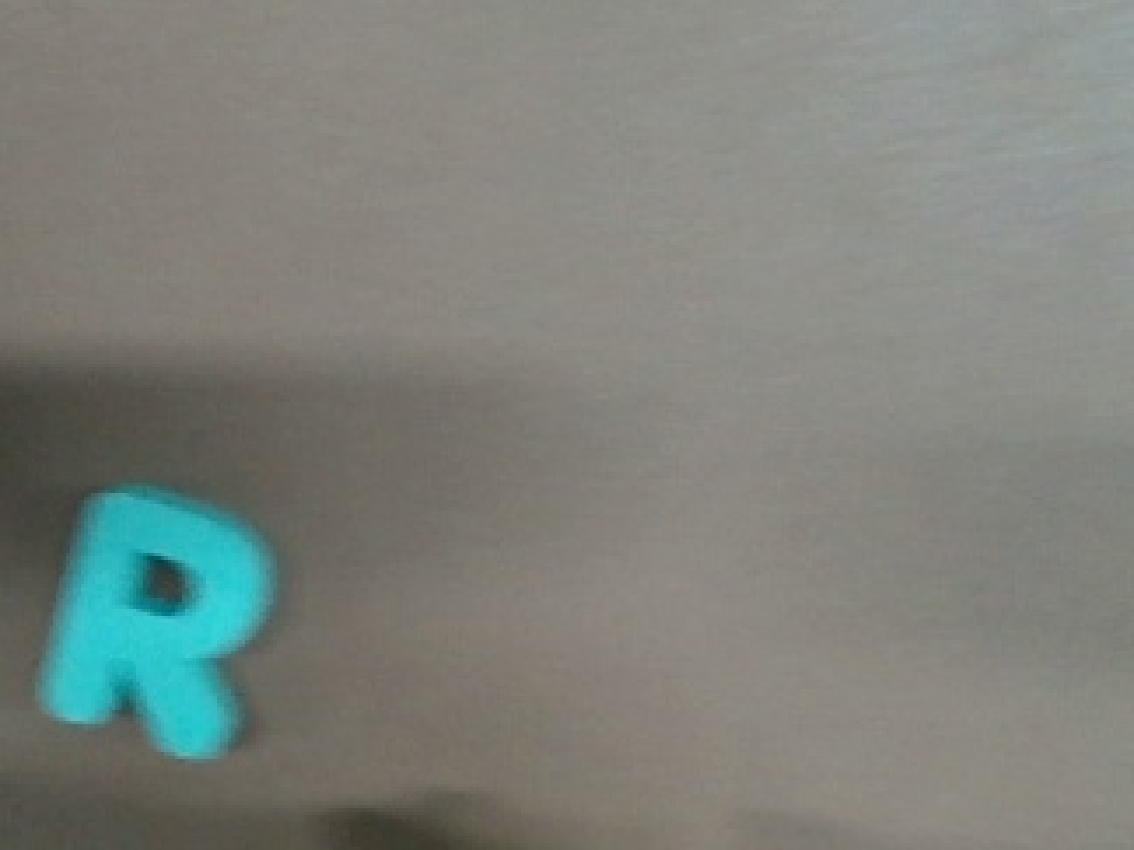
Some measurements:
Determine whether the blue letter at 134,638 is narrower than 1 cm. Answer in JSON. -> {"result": false}
